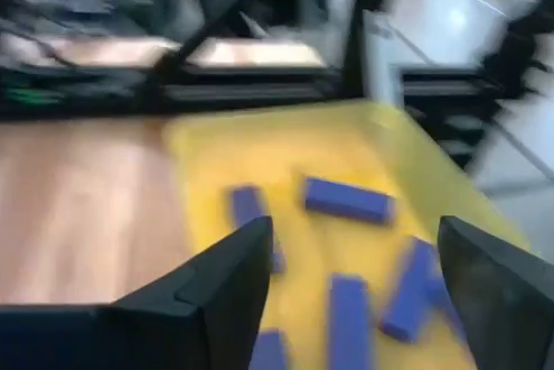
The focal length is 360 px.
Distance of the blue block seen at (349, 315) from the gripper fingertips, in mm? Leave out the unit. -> 132
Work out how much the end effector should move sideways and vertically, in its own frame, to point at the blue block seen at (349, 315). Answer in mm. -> 4 right, 103 down
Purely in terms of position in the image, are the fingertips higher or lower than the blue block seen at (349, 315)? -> higher
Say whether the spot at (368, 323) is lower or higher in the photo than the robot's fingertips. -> lower
